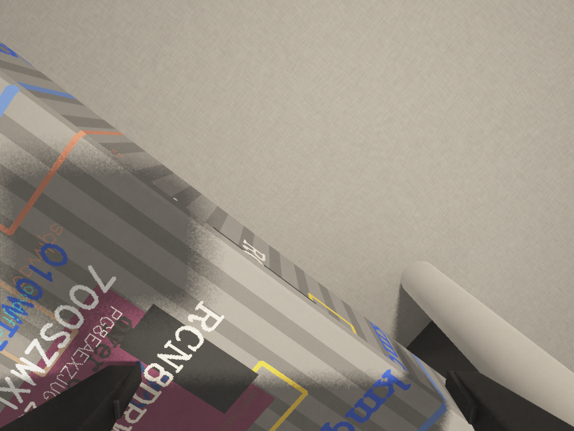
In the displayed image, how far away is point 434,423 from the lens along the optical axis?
0.394 feet

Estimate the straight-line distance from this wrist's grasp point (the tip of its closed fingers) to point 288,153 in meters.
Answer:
0.70

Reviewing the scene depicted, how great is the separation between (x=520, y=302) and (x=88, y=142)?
1.05m

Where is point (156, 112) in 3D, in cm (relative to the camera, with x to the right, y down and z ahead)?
(-27.9, -21.9, 75.2)

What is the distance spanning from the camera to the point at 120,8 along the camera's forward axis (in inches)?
27.83

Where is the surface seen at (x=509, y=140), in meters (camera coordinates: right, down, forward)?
(0.510, -0.173, 0.805)

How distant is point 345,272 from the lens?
2.795 feet

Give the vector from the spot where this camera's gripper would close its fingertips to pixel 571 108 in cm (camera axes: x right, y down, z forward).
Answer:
(64.3, -29.0, 69.0)

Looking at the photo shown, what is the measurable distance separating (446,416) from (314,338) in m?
0.06

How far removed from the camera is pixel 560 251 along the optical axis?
87.1 centimetres

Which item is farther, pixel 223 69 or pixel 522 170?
pixel 522 170

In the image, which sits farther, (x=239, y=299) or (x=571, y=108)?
(x=571, y=108)

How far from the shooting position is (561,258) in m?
0.88

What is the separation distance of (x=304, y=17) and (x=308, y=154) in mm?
279

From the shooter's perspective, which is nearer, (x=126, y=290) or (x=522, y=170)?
(x=126, y=290)

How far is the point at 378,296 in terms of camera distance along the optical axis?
34.25 inches

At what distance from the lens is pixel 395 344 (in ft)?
0.45

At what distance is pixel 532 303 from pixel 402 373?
992 mm

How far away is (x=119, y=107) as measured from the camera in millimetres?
746

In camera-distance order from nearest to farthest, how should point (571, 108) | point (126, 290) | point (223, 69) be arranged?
point (126, 290)
point (223, 69)
point (571, 108)

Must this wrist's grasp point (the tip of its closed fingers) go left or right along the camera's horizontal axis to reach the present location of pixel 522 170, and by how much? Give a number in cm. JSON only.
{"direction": "right", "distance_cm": 54.8}

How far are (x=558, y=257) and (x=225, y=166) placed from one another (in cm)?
84.5

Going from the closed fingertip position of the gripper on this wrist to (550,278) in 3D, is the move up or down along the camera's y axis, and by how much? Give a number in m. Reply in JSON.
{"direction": "down", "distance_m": 0.109}

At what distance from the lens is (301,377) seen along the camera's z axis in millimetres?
114

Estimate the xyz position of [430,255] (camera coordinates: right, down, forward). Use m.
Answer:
(0.348, 0.098, 0.855)

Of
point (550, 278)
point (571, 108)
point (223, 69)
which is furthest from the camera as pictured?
point (550, 278)

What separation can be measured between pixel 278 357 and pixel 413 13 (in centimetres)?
82.6
